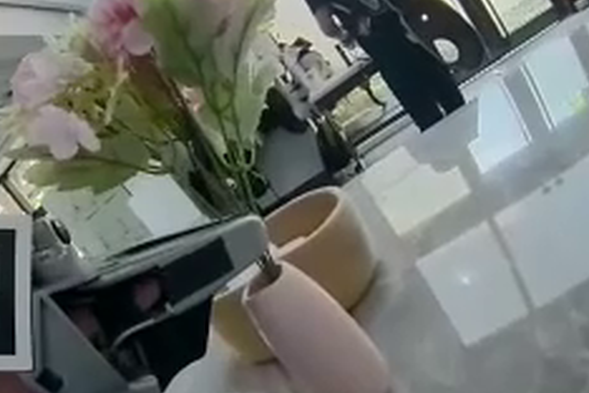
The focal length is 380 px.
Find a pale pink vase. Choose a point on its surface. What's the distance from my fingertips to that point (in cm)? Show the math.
Where the fingertips would meet: pixel (217, 390), depth ≈ 10.7 cm
Pale pink vase: pixel (308, 326), depth ≈ 23.9 cm
Ahead = object depth - fingertip depth = 23.9 - 10.7 = 13.2 cm
Right of the fingertips ≈ 5.0 cm
Down from the fingertips ≈ 2.1 cm
Total distance = sqrt(ahead^2 + right^2 + down^2) = sqrt(13.2^2 + 5.0^2 + 2.1^2) = 14.3 cm
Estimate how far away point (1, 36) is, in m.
2.233
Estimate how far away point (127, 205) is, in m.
3.372
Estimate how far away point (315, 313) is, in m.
0.241
